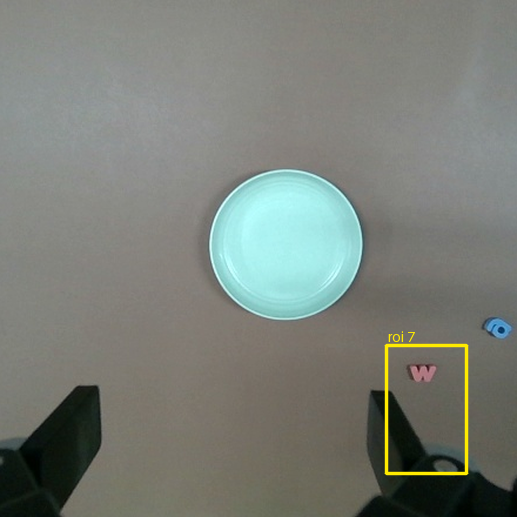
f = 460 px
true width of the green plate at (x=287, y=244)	0.20 m
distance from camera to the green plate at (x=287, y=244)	0.62 m
